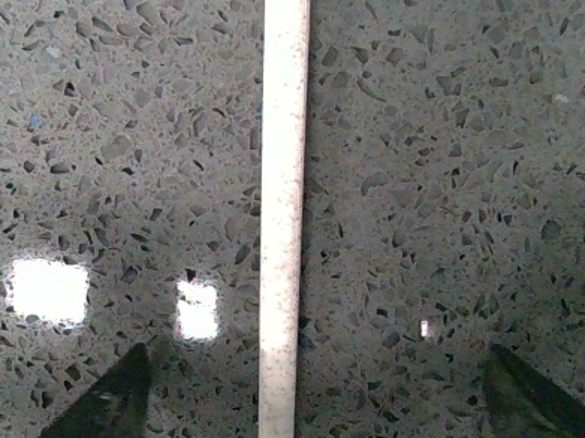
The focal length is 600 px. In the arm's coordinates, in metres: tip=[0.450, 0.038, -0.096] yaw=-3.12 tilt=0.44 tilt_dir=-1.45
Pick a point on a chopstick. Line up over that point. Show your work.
Chopstick: pixel (285, 221)
Spot straight below the gripper: (303, 361)
Offset right in the image ~ -0.005 m
Offset up in the image ~ 0.023 m
Image right, in the arm's axes = (cos(yaw), sin(yaw)) = (cos(-3.12), sin(-3.12)) = (-1.000, -0.022)
Image up, in the arm's axes = (-sin(yaw), cos(yaw)) = (0.022, -1.000)
Move = offset right * image right + offset up * image up = -0.005 * (-1.000, -0.022) + 0.023 * (0.022, -1.000) = (0.006, -0.023) m
Target = tip + move = (0.450, 0.038) + (0.006, -0.023) = (0.456, 0.015) m
Length of the move = sqrt(0.006**2 + (-0.023)**2) = 0.024 m
Lined up to begin with (within 0.02 m)? 0.024 >= 0.02, so no
